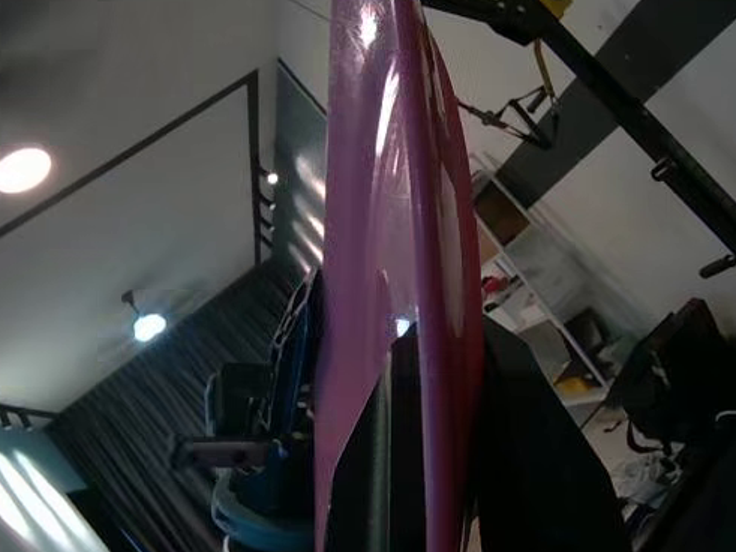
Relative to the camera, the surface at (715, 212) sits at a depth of 1.00m.
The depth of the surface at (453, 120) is 0.09m.
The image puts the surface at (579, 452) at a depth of 0.07m.
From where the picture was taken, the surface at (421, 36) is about 0.08m away.
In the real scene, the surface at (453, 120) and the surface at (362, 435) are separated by 0.05m, point to point.
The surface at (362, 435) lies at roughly 0.08m from the camera.
